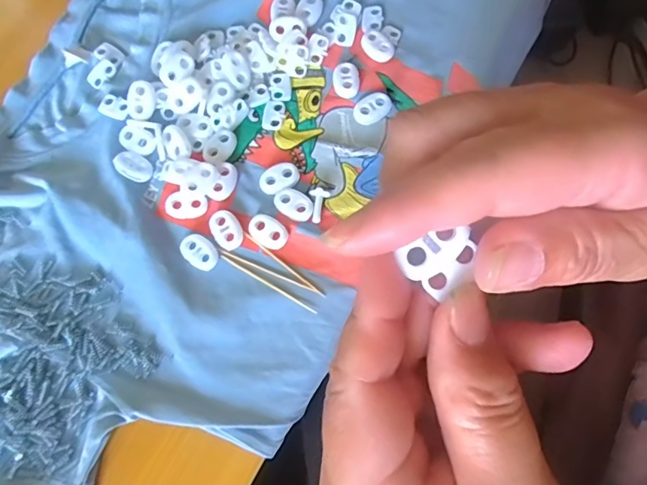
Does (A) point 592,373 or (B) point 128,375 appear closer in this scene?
(A) point 592,373

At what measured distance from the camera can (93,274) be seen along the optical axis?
0.265 metres

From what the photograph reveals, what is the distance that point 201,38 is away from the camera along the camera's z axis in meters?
0.297

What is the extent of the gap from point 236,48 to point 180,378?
19.3cm

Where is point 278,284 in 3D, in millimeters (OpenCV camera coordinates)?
(-24, 22, 260)

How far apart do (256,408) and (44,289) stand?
132 millimetres

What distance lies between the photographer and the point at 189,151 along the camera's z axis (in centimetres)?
27.6

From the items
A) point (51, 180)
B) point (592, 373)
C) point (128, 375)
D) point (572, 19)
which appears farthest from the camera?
point (572, 19)

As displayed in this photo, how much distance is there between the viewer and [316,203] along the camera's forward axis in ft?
0.883

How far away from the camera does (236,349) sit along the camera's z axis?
251 mm

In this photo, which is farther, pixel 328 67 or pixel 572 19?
pixel 572 19

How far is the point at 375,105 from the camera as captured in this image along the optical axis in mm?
280

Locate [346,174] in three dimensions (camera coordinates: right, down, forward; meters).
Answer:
(0.013, -0.038, 0.276)

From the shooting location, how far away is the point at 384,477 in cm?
11.5

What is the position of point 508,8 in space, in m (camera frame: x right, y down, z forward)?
(0.115, -0.145, 0.306)

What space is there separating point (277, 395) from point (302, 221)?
91 mm

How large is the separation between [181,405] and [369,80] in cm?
20.6

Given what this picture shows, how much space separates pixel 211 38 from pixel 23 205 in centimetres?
14.7

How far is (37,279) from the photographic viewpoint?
0.870 ft

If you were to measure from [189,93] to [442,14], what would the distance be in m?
0.161

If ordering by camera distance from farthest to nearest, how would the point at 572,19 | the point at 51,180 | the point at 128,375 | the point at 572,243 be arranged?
the point at 572,19 → the point at 51,180 → the point at 128,375 → the point at 572,243

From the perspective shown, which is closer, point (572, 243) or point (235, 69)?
point (572, 243)

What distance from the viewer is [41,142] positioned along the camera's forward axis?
0.290 metres
